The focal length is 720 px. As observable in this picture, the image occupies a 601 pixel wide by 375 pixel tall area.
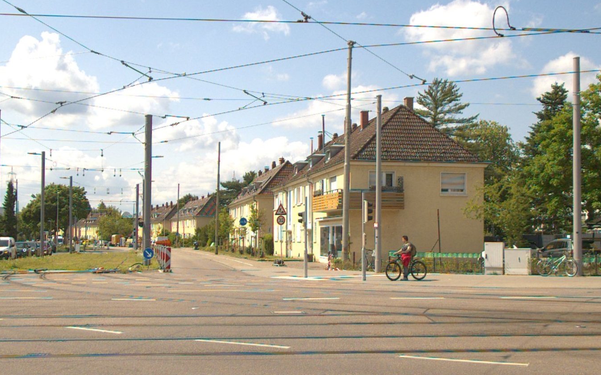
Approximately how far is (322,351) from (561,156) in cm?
2791

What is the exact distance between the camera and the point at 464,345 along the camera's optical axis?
9.82 metres

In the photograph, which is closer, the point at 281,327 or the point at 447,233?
the point at 281,327

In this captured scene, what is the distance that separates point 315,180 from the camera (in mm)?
54461

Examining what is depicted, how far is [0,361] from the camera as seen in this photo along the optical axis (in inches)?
328

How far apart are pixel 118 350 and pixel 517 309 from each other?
8920mm

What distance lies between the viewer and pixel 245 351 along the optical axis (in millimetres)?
9173

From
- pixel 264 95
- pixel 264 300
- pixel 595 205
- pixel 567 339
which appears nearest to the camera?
pixel 567 339

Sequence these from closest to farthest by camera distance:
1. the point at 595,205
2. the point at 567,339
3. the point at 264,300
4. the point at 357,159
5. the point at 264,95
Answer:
1. the point at 567,339
2. the point at 264,300
3. the point at 264,95
4. the point at 595,205
5. the point at 357,159

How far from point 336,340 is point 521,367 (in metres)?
2.90

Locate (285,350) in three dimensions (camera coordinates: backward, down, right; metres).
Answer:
(-9.35, 2.02, -0.20)

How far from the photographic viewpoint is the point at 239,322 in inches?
491

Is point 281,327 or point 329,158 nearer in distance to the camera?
point 281,327

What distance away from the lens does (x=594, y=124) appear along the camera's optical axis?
33722 millimetres

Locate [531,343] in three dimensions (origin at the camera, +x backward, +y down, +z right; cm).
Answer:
(-1010, 205, 319)

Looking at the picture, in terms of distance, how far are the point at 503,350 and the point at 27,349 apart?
6.18 metres

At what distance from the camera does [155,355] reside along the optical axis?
8900 millimetres

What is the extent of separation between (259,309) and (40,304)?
474cm

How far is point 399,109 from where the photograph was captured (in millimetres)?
49251

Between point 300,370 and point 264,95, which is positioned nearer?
point 300,370

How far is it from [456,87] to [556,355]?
71.4m

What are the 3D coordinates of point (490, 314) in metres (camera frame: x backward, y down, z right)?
(-13.89, 2.31, 3.61)

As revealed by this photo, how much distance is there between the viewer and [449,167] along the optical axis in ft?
153
